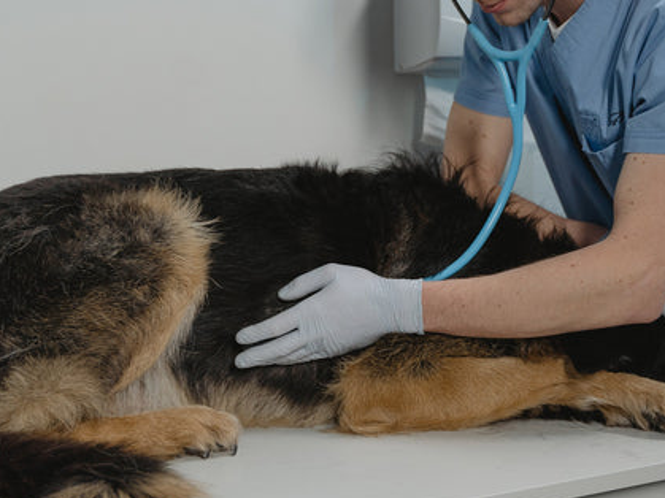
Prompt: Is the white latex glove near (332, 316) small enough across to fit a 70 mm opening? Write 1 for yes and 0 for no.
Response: 0

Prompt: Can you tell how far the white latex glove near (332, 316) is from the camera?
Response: 112.1 cm

